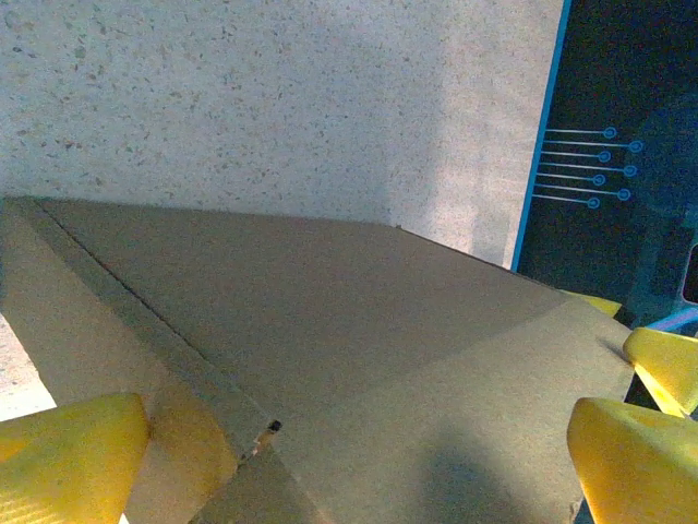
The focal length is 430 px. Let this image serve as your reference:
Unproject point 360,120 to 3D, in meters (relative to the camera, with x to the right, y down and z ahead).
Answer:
(0.009, -0.109, 0.329)

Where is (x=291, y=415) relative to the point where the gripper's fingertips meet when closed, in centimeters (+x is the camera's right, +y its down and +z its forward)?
(-1.4, 0.0, 0.0)

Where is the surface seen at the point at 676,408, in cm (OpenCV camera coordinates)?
(15.6, 7.0, 20.0)

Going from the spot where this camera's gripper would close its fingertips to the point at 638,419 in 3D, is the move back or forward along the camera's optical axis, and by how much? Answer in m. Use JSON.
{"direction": "back", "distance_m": 0.017}

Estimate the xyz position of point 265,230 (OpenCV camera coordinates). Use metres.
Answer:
(-0.047, -0.017, 0.238)

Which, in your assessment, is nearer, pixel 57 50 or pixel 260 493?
pixel 260 493

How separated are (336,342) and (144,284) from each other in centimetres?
6.1

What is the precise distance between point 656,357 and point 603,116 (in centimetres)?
58.8

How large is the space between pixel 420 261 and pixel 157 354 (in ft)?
0.661

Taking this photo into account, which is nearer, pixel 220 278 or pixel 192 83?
pixel 220 278

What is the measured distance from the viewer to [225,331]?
0.383 feet

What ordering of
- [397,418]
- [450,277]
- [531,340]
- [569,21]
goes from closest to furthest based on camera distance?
[397,418] → [531,340] → [450,277] → [569,21]

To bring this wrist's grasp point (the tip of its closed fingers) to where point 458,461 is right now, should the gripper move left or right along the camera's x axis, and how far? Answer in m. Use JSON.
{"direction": "right", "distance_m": 0.025}

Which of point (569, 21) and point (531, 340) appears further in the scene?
point (569, 21)

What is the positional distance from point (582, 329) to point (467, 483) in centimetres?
17.4

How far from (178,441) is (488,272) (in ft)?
0.824

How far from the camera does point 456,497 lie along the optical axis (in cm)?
9.1

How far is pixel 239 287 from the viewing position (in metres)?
0.149

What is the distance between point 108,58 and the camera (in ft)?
0.612

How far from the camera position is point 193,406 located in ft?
0.286

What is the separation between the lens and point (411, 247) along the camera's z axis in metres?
0.317

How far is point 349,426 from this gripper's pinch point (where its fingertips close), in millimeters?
6

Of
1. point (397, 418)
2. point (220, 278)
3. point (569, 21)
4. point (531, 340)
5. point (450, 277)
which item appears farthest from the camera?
point (569, 21)

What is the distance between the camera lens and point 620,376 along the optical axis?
20.0 centimetres

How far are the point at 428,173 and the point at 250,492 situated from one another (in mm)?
384

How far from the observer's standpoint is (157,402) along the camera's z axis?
96 mm

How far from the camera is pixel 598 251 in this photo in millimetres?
682
